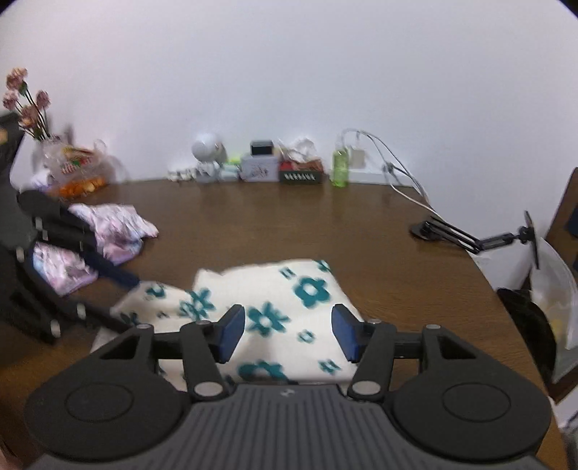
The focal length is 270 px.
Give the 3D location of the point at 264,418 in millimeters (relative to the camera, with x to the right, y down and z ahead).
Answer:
(-5, 34, 46)

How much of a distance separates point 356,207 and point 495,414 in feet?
1.404

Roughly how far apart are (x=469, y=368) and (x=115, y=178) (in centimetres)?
102.3

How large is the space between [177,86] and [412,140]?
685 millimetres

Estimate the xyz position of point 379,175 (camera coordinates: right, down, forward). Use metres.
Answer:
(0.219, -0.174, 0.630)

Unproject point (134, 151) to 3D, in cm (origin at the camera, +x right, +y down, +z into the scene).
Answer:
(-52.2, -31.7, 75.9)

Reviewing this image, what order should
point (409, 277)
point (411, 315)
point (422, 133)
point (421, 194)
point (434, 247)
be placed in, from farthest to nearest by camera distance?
point (422, 133) → point (421, 194) → point (434, 247) → point (409, 277) → point (411, 315)

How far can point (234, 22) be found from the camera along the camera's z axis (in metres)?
0.532

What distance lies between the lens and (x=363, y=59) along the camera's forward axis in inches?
21.81

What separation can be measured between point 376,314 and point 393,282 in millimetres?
55

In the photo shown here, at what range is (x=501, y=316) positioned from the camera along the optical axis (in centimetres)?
22.4

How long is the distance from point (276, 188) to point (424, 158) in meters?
0.445

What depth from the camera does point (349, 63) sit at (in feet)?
1.855

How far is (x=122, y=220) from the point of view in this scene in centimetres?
36.7

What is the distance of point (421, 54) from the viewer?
1.691 feet

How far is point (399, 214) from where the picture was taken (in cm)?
42.1

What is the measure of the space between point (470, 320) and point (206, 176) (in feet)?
1.939

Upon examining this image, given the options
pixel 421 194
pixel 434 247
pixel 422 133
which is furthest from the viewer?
pixel 422 133

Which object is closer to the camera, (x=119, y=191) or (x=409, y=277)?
(x=409, y=277)

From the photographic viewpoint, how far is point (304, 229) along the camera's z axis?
385 millimetres

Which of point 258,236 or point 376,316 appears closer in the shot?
point 376,316

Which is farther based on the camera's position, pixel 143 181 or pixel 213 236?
pixel 143 181

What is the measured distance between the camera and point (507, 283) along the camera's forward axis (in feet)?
2.738
